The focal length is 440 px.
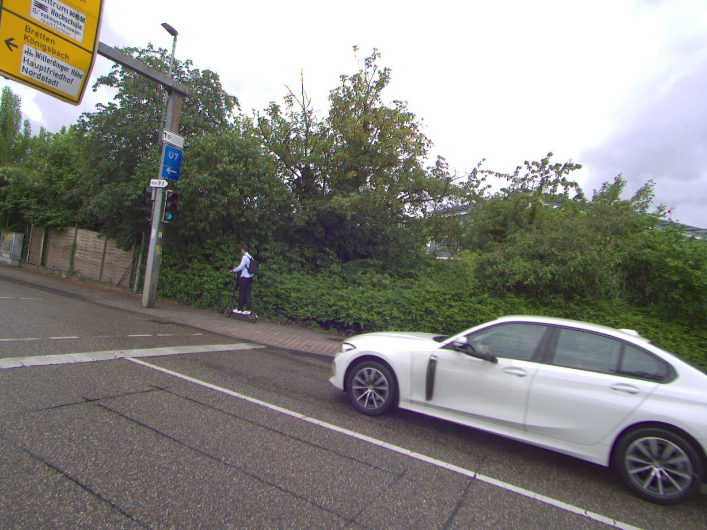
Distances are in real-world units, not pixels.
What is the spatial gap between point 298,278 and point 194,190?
3.75 m

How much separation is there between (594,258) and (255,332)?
28.5 ft

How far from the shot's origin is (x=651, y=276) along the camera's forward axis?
12510 millimetres

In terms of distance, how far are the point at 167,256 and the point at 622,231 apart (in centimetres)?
1421

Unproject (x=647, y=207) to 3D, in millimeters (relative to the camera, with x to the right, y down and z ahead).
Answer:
(10443, -1971, 15897)

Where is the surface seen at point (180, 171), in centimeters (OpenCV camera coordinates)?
(-508, -263, 1268)

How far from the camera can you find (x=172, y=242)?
13.5 metres

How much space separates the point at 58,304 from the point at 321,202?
760 centimetres

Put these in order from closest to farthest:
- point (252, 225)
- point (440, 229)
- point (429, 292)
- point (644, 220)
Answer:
1. point (429, 292)
2. point (252, 225)
3. point (644, 220)
4. point (440, 229)

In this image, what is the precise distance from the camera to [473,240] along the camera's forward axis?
14958mm

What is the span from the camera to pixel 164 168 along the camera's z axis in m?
12.2

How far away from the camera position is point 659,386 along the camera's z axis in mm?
4060

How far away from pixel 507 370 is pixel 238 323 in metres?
8.31

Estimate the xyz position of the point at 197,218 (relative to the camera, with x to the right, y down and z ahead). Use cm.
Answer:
(-441, -126, 1226)

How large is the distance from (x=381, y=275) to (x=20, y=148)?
20.0 m

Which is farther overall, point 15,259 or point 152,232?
point 15,259

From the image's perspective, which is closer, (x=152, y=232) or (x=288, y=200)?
(x=288, y=200)

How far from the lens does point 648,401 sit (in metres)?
4.03

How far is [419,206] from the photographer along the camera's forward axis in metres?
18.9

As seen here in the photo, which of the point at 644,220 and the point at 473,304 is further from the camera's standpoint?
the point at 644,220

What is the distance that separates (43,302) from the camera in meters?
10.9

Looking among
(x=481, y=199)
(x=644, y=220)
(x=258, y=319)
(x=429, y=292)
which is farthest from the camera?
(x=481, y=199)

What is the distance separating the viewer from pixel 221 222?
1294cm
